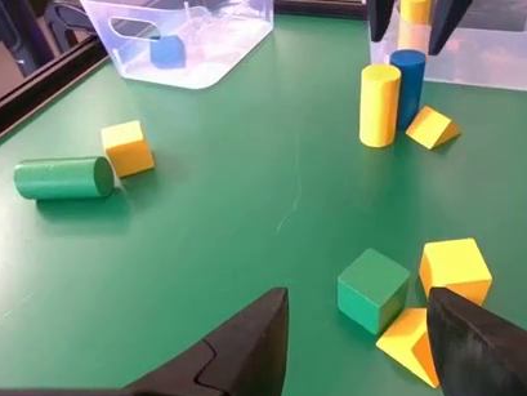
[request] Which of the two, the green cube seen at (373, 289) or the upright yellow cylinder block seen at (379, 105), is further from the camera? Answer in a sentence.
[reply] In this photo, of the green cube seen at (373, 289) and the upright yellow cylinder block seen at (379, 105), the more distant one is the upright yellow cylinder block.
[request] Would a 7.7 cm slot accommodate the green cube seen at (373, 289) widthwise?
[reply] Yes.
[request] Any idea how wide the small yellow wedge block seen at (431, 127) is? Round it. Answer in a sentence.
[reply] The small yellow wedge block seen at (431, 127) measures 3 cm across.
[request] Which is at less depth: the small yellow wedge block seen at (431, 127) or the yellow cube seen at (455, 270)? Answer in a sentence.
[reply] Checking the small yellow wedge block seen at (431, 127) against the yellow cube seen at (455, 270), the one with less depth is the yellow cube.
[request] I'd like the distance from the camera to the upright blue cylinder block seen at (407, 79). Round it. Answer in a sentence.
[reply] The upright blue cylinder block seen at (407, 79) appears at a camera distance of 34 cm.
